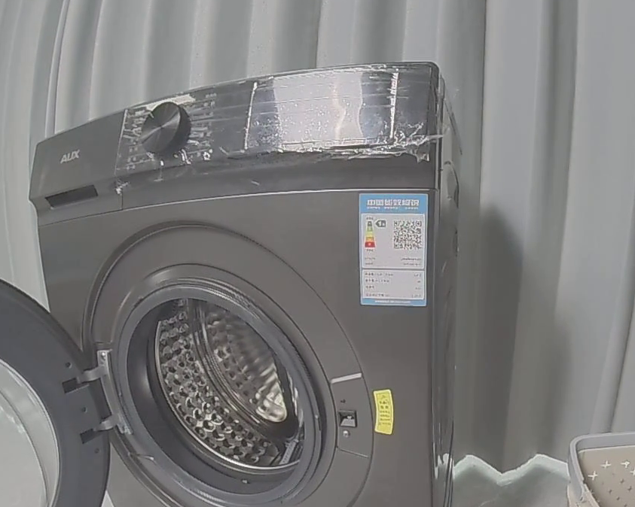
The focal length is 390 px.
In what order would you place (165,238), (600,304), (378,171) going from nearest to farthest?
(378,171)
(165,238)
(600,304)

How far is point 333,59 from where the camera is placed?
958 mm

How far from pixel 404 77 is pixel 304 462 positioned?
17.48 inches

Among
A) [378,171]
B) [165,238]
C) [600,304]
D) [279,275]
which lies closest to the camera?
[378,171]

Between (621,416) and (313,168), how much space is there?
1.015 meters

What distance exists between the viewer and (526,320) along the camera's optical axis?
0.812 metres

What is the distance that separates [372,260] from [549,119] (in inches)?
26.36

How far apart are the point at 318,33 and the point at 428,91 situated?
2.518 feet

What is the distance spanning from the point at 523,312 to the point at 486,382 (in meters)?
0.218

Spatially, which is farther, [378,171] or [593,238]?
[593,238]

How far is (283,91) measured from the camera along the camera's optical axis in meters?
0.417

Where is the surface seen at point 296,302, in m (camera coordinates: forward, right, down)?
(0.439, -0.024, 0.052)

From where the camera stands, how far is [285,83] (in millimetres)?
417

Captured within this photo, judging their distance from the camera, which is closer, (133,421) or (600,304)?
(133,421)

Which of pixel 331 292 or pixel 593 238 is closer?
pixel 331 292

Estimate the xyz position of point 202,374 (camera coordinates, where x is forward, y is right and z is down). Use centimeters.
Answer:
(71.0, -21.4, 20.4)

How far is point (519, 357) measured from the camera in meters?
0.820

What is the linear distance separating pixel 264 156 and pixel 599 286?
0.800 m

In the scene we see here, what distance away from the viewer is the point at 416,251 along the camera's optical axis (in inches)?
14.76

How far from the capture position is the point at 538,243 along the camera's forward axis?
2.622 ft

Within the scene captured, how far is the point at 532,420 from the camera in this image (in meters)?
0.850

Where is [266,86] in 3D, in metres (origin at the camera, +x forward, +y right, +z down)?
(0.426, -0.060, -0.172)

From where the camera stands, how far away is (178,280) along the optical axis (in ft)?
1.651
